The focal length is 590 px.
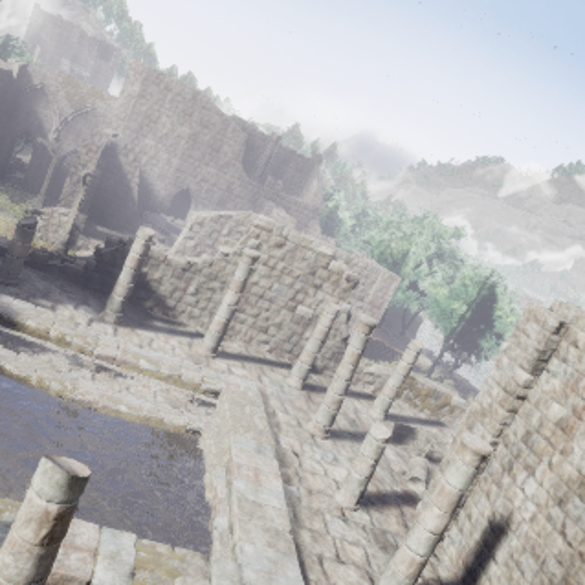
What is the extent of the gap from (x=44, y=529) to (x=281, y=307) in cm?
1773

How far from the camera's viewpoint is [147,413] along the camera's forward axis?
15.3 m

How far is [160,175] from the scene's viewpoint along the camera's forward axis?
51.1 metres

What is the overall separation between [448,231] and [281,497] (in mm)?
49253

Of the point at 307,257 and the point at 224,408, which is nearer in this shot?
the point at 224,408

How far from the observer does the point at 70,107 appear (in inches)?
1900

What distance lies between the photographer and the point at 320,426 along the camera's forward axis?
58.6 ft

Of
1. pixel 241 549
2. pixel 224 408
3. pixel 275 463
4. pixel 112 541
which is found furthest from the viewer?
pixel 224 408

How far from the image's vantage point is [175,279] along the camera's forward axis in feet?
72.6

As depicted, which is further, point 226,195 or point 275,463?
point 226,195

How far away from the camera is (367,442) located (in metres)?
14.4

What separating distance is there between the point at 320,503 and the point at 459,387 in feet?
107

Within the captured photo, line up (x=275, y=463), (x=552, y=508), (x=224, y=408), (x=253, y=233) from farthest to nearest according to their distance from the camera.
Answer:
(x=253, y=233) → (x=224, y=408) → (x=275, y=463) → (x=552, y=508)

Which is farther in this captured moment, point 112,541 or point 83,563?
point 112,541

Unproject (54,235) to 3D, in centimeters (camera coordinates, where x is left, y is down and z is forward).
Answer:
(1299, -302, 3192)

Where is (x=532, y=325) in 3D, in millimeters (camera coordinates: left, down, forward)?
(-5875, 841, 14414)

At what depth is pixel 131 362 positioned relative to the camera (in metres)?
16.7

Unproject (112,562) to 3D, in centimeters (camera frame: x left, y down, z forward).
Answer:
(280, 421, 896)

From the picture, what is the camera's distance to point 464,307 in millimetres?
40655

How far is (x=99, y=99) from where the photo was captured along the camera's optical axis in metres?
48.7

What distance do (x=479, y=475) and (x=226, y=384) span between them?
25.3 ft

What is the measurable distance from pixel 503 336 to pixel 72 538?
41.1 m

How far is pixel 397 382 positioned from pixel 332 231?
3926cm
